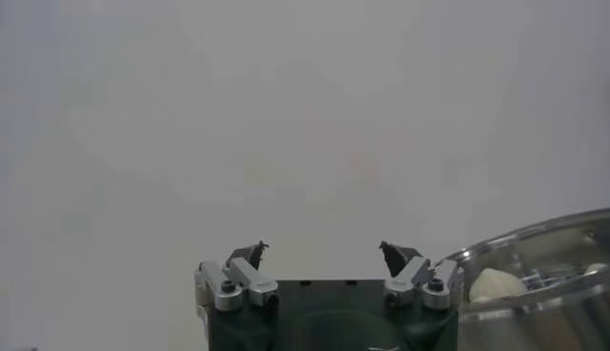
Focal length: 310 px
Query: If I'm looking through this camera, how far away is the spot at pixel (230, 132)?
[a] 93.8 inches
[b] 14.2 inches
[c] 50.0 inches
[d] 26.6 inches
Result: d
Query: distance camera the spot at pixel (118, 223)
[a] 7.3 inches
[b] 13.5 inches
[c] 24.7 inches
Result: c
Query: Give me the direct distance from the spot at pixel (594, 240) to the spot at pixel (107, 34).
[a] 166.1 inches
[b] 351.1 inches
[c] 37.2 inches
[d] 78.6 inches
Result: c
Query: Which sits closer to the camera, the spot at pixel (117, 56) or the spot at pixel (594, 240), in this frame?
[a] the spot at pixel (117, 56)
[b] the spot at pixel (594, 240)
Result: b
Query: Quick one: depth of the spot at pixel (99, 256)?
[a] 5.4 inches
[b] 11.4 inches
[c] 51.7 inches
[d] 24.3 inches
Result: d
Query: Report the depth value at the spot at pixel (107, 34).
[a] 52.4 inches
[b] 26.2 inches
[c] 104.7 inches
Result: b
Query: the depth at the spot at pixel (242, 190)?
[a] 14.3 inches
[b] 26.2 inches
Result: b
